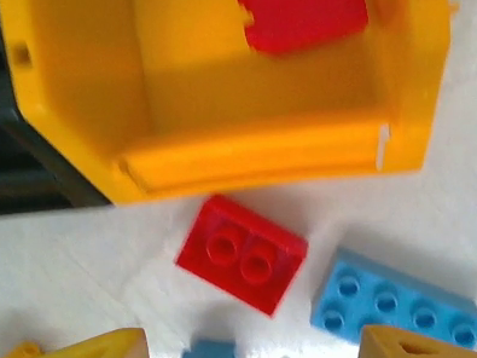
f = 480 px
(1) Which way, rightward or leftward in the camera's view, must the blue brick @ (397, 302) be slid to knock into the red brick @ (240, 253)?
Solution: leftward
(2) Seen from the camera, which direction should I sweep my arm to get from the blue brick @ (397, 302) over to the red brick @ (240, 253): right or left?
Solution: left
